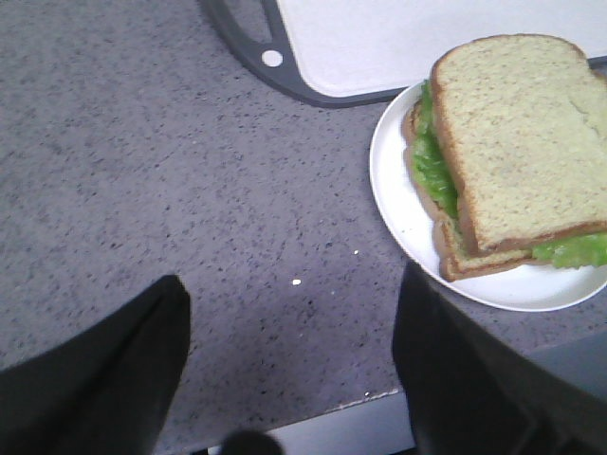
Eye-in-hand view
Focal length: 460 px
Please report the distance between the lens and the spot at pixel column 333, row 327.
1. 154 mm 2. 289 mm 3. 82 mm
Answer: 2. 289 mm
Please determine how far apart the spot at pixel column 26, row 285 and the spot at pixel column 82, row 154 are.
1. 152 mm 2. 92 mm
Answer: 2. 92 mm
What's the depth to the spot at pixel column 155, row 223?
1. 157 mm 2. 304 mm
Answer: 2. 304 mm
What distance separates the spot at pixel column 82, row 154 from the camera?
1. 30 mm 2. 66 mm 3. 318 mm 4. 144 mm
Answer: 3. 318 mm
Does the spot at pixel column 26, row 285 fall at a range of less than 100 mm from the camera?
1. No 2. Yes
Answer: 1. No
